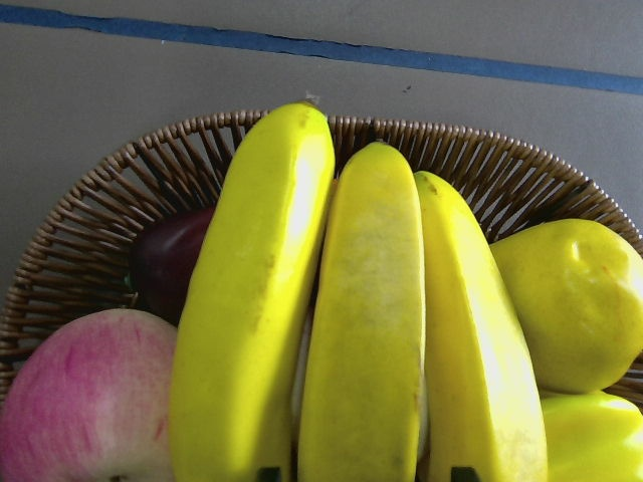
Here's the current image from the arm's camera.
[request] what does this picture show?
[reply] a wicker basket holding bananas and other fruit, sitting on a grey surface with a strip of blue tape across it.
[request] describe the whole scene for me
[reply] a brown woven basket is seen from above, with three long yellow bananas side by side in the middle. a pinkish apple-like fruit and something dark purple and shiny are on the left, and more yellow-green produce is on the right. the surface behind is plain grey with a blue stripe running across the top.
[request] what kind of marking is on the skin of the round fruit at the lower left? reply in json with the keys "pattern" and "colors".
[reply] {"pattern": "streaky, blended blush", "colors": ["pink", "pale cream"]}
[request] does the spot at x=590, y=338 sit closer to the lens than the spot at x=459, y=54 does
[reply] Yes.
